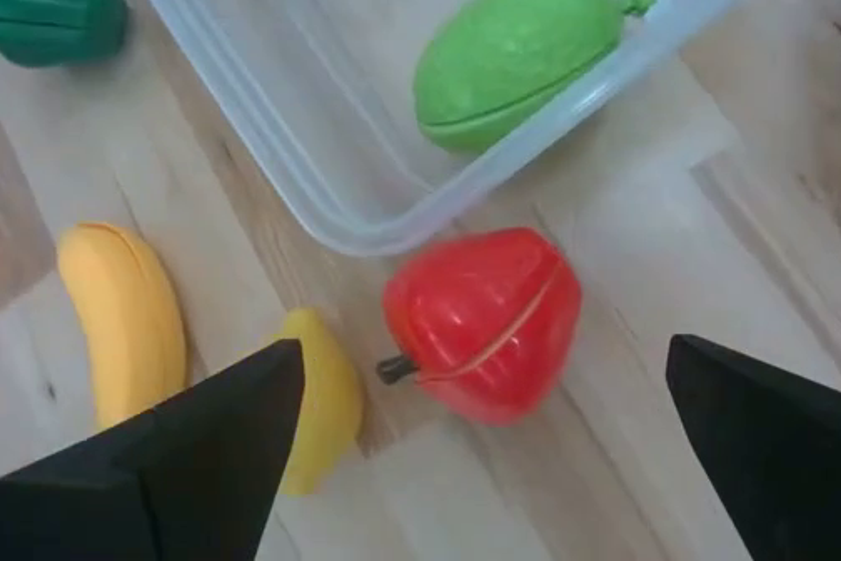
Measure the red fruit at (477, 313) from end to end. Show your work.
Physical size ≈ 5.7 cm
Edge pixels: (393, 277), (568, 352)
Apparent size = √((568 − 393)² + (352 − 277)²) = 190 px
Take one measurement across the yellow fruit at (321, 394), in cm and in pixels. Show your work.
Physical size ≈ 5.6 cm
Edge pixels: (321, 316), (323, 479)
Apparent size = √((323 − 321)² + (479 − 316)²) = 163 px
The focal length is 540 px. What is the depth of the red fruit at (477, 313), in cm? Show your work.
Distance from the camera = focal length × physical size ÷ apparent size = 540 × 5.7 ÷ 190 = 16.2 cm
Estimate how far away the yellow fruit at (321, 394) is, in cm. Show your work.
Distance from the camera = focal length × physical size ÷ apparent size = 540 × 5.6 ÷ 163 = 18.6 cm
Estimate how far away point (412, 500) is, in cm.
20.2
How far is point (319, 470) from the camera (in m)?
0.183
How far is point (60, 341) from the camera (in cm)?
24.7
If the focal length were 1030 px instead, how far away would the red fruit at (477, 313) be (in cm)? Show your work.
Distance from the camera = focal length × physical size ÷ apparent size = 1030 × 5.7 ÷ 190 = 30.9 cm
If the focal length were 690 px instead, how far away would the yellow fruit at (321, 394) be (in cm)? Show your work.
Distance from the camera = focal length × physical size ÷ apparent size = 690 × 5.6 ÷ 163 = 23.7 cm
